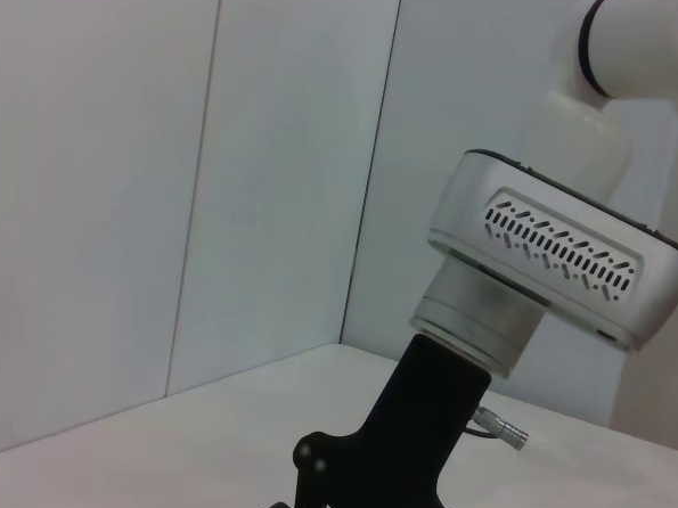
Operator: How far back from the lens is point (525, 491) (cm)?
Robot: 67.4 centimeters
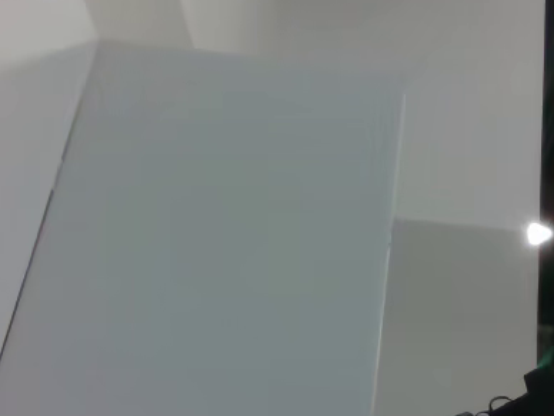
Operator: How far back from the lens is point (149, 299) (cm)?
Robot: 93.1 centimeters
